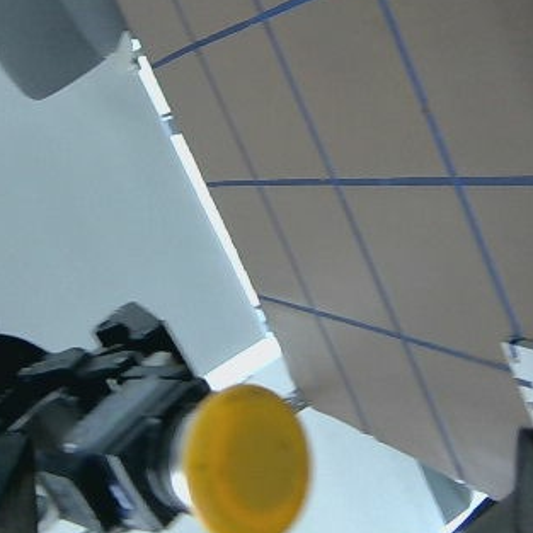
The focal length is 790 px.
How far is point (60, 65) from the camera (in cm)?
232.8
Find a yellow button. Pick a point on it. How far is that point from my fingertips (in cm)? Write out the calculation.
Where the fingertips would meet: at (271, 452), depth ≈ 16.0 cm
Yellow button: at (246, 448), depth ≈ 26.5 cm
Ahead = object depth − fingertip depth = 26.5 − 16.0 = 10.5 cm
Right of the fingertips ≈ -0.1 cm
Down from the fingertips ≈ 3.7 cm
Distance = √(ahead² + right² + down²) = √(10.5² + (-0.1)² + 3.7²) = 11.1 cm
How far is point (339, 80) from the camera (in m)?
0.95
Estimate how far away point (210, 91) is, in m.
1.28
